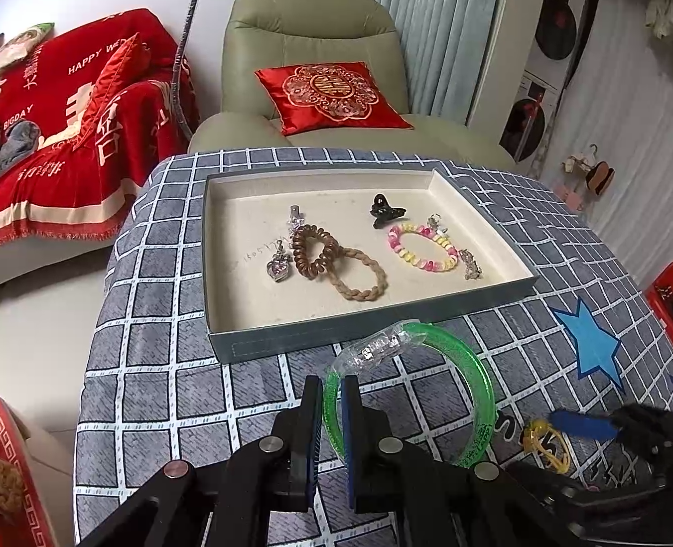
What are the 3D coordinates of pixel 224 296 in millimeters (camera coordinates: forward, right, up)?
(226, -86, -16)

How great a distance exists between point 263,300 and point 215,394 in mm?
81

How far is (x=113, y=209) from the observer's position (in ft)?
2.200

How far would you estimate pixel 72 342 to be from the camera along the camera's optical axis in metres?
0.716

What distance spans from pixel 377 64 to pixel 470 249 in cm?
116.0

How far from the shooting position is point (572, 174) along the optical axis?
172.9 cm

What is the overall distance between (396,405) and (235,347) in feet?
0.362

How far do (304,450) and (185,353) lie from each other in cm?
15.5

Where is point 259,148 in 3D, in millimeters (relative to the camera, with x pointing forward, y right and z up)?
(443, -118, 198)

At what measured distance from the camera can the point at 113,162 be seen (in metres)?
0.609

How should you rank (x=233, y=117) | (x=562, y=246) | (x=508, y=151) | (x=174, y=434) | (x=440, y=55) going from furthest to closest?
(x=508, y=151)
(x=440, y=55)
(x=233, y=117)
(x=562, y=246)
(x=174, y=434)

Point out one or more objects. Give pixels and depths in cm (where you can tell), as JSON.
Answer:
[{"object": "brown coil tie", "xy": [315, 254]}, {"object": "armchair", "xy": [320, 65], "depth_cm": 93.0}, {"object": "braided tie", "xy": [359, 277]}, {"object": "pink-yellow bead bracelet", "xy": [422, 254]}, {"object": "hair tie", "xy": [546, 444]}, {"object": "green bangle", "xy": [476, 394]}]

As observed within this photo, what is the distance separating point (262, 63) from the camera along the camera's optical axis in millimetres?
932

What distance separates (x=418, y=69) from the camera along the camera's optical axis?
1.158m

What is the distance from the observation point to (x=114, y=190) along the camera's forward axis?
65.0cm

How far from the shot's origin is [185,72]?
40.96 inches

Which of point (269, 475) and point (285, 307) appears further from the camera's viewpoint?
point (285, 307)

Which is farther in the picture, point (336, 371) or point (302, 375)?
point (302, 375)
